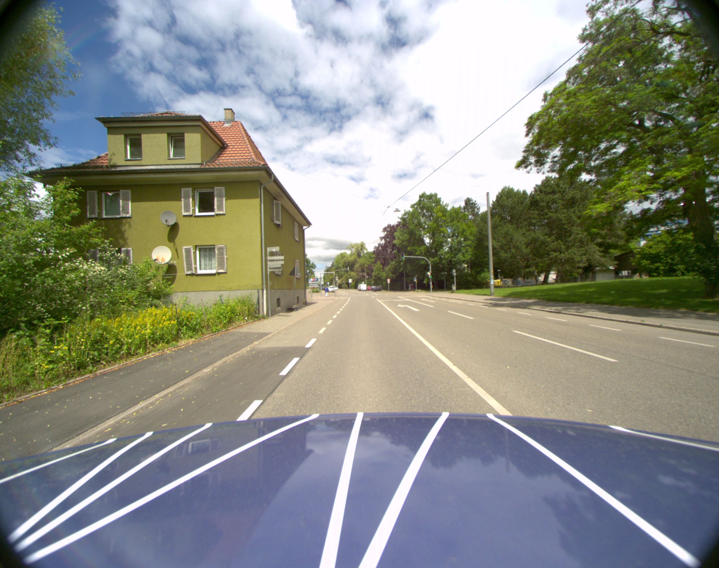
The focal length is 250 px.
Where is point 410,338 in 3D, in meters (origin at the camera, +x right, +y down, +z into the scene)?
(1.49, 1.56, 7.66)

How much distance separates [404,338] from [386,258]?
66382 mm

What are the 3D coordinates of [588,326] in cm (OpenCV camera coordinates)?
(815, 142, 905)

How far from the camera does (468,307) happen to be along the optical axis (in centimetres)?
1658

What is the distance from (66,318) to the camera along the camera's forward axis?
19.7ft

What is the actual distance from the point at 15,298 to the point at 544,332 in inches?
519

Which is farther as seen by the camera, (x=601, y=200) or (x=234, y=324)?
(x=601, y=200)

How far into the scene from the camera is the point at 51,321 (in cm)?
494

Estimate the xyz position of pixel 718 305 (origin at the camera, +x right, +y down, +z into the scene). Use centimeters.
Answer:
(1396, 74, 987)

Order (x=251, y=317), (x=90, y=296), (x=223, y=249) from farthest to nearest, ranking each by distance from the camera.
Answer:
(x=223, y=249) > (x=251, y=317) > (x=90, y=296)

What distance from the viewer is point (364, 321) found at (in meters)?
11.4

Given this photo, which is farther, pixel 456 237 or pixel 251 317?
pixel 456 237

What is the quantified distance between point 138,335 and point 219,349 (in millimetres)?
1774

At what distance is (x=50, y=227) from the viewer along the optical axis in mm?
5086

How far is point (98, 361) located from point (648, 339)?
1323 centimetres

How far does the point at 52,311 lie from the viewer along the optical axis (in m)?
4.57

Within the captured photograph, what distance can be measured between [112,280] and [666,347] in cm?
1596

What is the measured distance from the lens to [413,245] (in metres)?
47.8

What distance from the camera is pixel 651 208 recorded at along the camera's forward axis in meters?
14.8

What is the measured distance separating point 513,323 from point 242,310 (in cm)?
1092

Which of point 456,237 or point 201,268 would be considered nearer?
point 201,268

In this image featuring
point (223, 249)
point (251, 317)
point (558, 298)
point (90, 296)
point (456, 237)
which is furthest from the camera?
point (456, 237)

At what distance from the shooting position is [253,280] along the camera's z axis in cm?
1176
